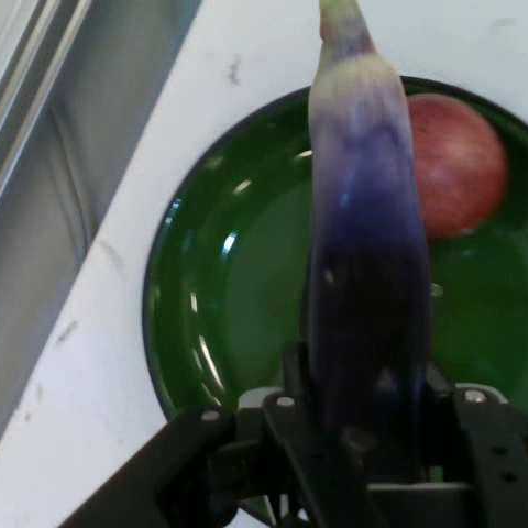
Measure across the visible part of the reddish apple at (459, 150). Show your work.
Real size ≈ 6.1 cm
Edges: (454, 98), (468, 230)
Size in the image = √((468 - 454)² + (230 - 98)²) = 133 px
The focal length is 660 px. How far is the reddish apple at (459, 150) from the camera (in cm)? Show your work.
Depth = focal length × real size / size in the image = 660 × 6.1 / 133 = 30.3 cm
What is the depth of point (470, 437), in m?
0.12
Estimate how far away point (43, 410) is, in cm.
40.4
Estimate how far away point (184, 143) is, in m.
0.41
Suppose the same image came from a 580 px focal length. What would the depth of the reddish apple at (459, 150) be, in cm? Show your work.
Depth = focal length × real size / size in the image = 580 × 6.1 / 133 = 26.6 cm
